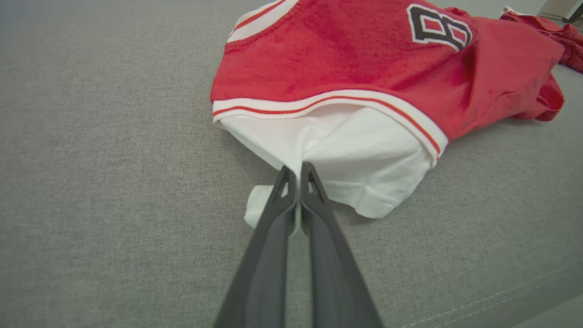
| less depth (the spot at pixel <92, 24> vs the spot at pixel <535, 246>) | The spot at pixel <535, 246>. |
| depth at the spot at pixel <235, 90> | 14.7 centimetres. |
| point-to-point distance the spot at pixel <535, 246>–the spot at pixel <222, 248> | 23.2 centimetres. |
| shallower of the spot at pixel <170, 160> and the spot at pixel <159, 94> | The spot at pixel <170, 160>. |
